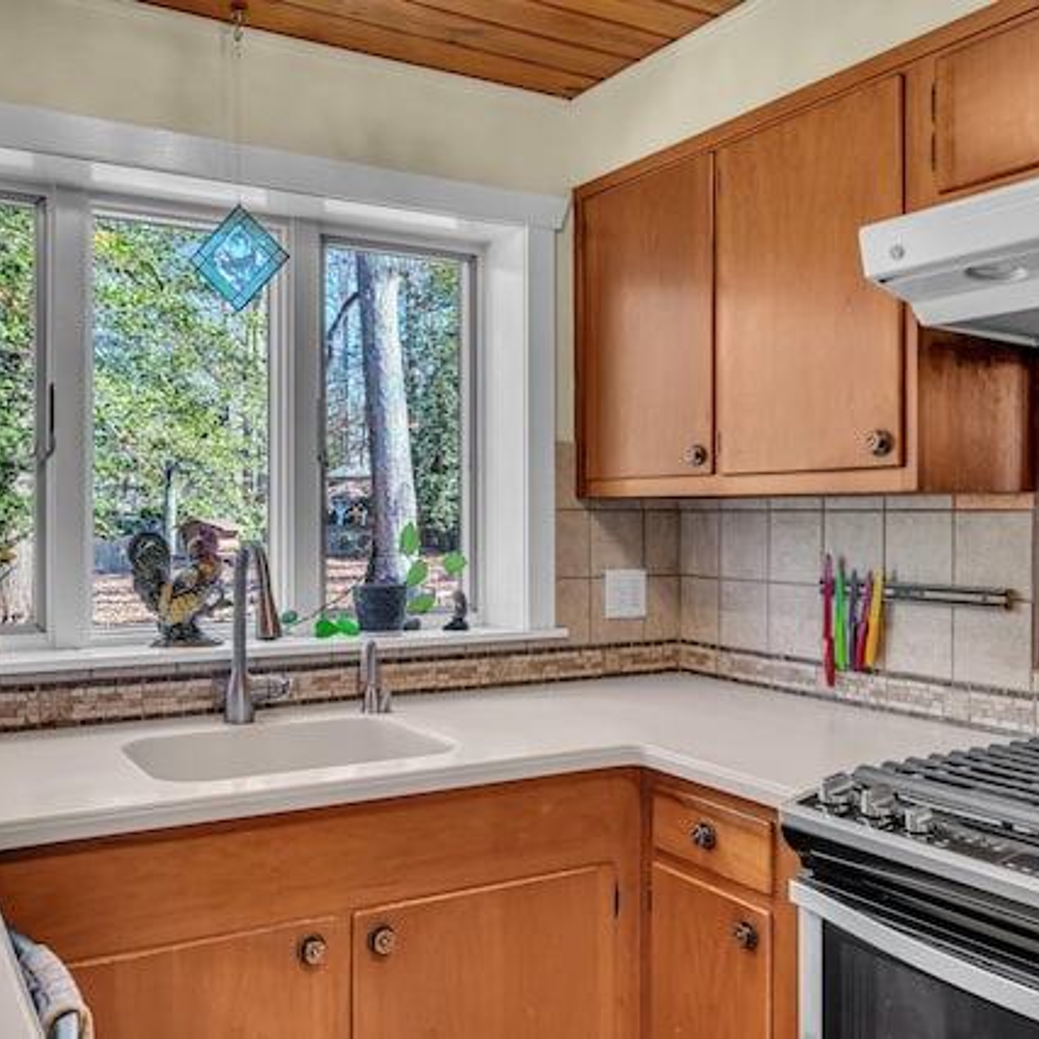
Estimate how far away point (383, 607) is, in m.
2.561
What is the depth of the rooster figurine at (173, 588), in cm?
232.0
